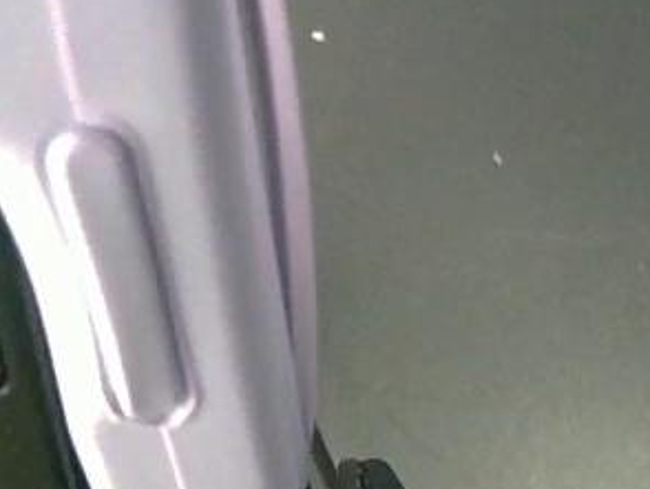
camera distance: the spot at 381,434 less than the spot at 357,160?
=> Yes
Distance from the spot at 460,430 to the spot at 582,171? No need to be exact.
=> 101mm
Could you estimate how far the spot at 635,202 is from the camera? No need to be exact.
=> 282mm
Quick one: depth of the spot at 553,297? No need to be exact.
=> 298mm
